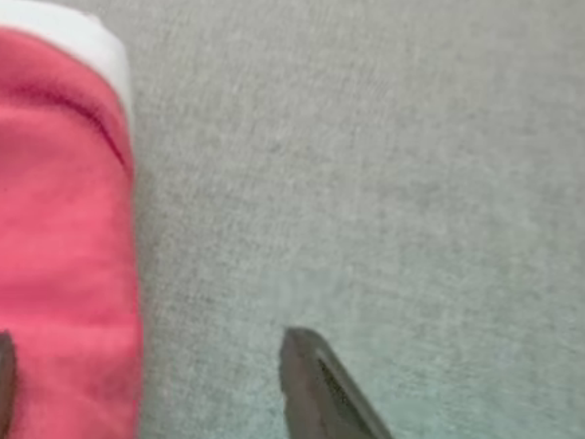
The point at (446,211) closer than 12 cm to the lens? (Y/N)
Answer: N
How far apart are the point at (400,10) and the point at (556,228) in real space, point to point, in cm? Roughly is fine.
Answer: Approximately 10 cm.
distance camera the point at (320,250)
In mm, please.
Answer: 159 mm, roughly.
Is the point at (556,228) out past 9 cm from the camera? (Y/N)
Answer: Y
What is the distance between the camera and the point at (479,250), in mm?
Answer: Maybe 166 mm.
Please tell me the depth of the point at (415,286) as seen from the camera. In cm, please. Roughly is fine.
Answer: About 16 cm from the camera.
